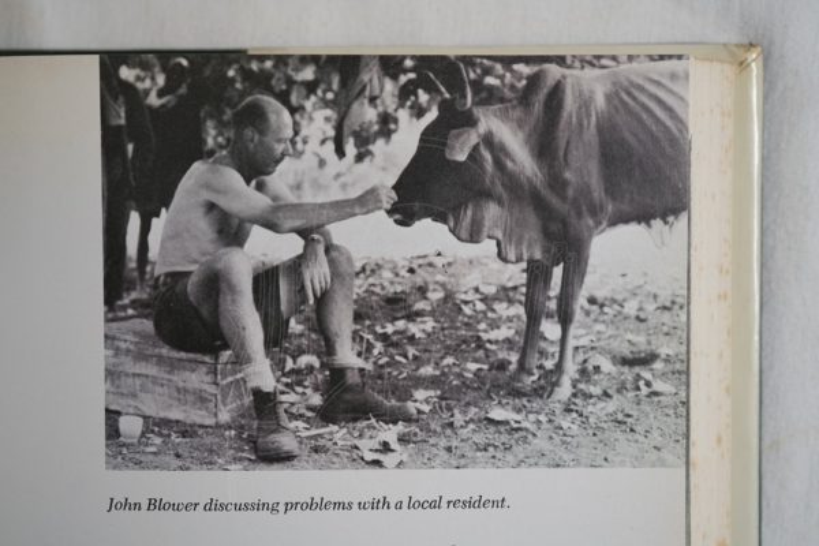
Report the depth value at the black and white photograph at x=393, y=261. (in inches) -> 9.4 in, roughly.
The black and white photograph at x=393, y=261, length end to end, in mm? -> I'd guess 120 mm.
